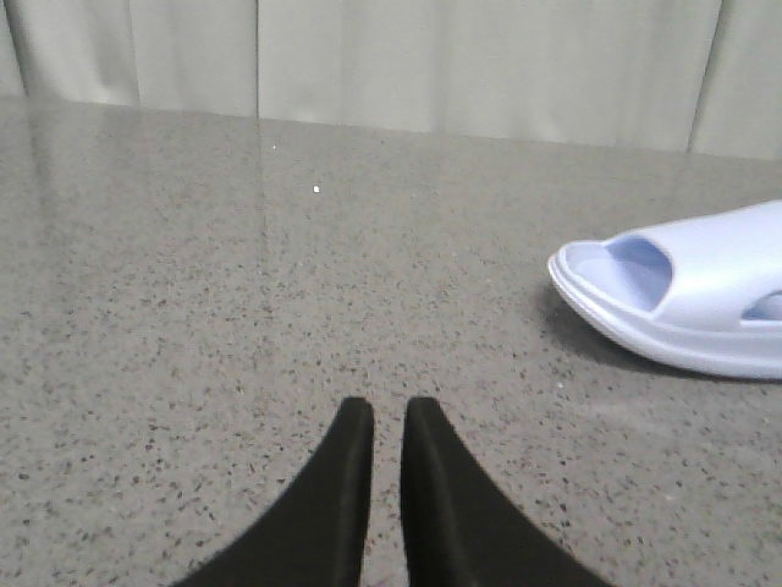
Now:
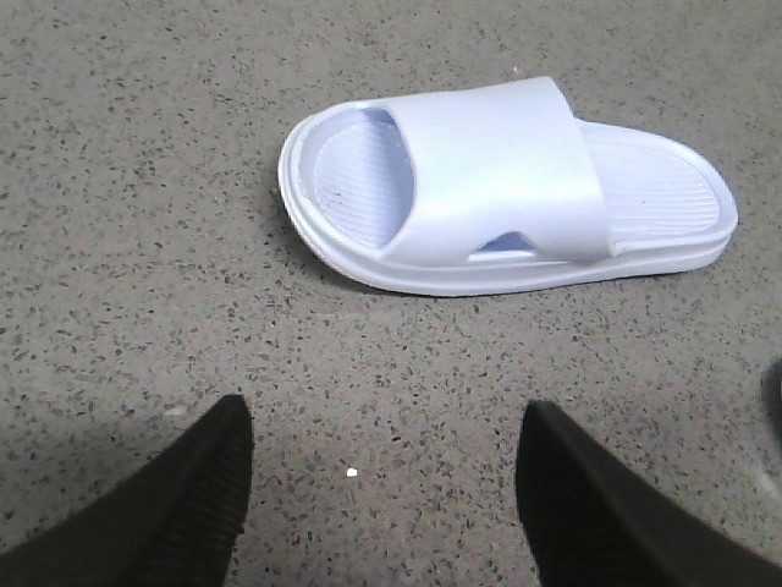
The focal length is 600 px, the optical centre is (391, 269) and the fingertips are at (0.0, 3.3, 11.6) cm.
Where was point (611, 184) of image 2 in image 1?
out of view
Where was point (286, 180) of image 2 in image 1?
[557, 271]
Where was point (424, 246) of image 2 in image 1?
[693, 307]
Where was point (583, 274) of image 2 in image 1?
out of view
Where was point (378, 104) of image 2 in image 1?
[622, 238]
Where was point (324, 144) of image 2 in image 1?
[581, 261]
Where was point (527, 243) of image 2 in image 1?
out of view
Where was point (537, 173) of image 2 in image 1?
out of view
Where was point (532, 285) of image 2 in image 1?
out of view
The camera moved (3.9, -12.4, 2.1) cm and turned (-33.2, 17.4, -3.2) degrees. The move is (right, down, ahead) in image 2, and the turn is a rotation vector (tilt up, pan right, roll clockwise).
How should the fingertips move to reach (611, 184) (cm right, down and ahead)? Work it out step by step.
In image 1: out of view, so can't triangulate
Estimated depth ≈ 29.8 cm
Right of the camera = (x - centre x) * depth / focal length = (611 - 391) * 29.8 / 600 = 10.9 cm
Down from the camera = (y - centre y) * depth / focal length = (184 - 269) * 29.8 / 600 = -4.2 cm
From the fingertips = (right, down, depth) - fingertips = (10.9, -4.2, 29.8) - (0.0, 3.3, 11.6) = (10.9, -7.5, 18.2) cm
Between the fingers? no
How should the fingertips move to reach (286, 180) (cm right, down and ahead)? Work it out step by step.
In image 1: (557, 271)
Lens distortion: small
Corrected for the turn = (557, 271) rotated by (33.2, -17.4, 3.2) degrees = (389, -109)
Disparity in y = -109 - 180 = -289 px
Pixels from centre = -109 - 269 = -378 px
Depth = (focal length * move down - pixels from centre * move ahead) / disparity = (600 * (-12.4) - (-378) * 2.1) / (-289) = (-7440 - (-793.8)) / (-289) = -6646.2 / (-289) = 23.0 cm
Right of the camera = (x - centre x) * depth / focal length = (286 - 391) * 23.0 / 600 = -4.0 cm
Down from the camera = (y - centre y) * depth / focal length = (180 - 269) * 23.0 / 600 = -3.4 cm
From the fingertips = (right, down, depth) - fingertips = (-4.0, -3.4, 23.0) - (0.0, 3.3, 11.6) = (-4.0, -6.7, 11.4) cm
Between the fingers? no
